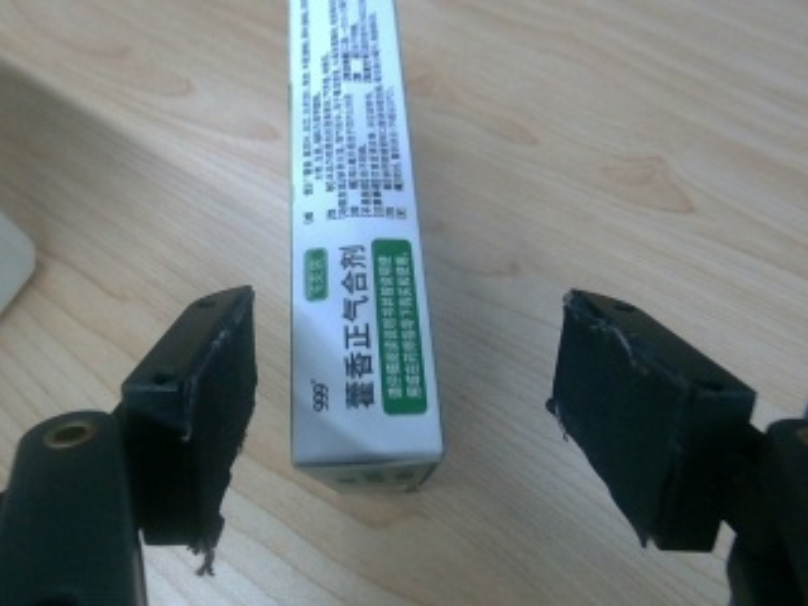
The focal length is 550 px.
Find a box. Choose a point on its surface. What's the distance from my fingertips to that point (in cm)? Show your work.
Where the fingertips would meet: pixel (396, 334), depth ≈ 11.2 cm
Box: pixel (367, 425), depth ≈ 10.0 cm
Ahead = object depth − fingertip depth = 10.0 − 11.2 = -1.2 cm
Right of the fingertips ≈ -0.6 cm
Down from the fingertips ≈ 1.6 cm
Straight-line distance = √(ahead² + right² + down²) = √((-1.2)² + (-0.6)² + 1.6²) = 2.1 cm
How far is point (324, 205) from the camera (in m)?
0.118
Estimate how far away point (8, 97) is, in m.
0.255
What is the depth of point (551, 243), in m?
0.216
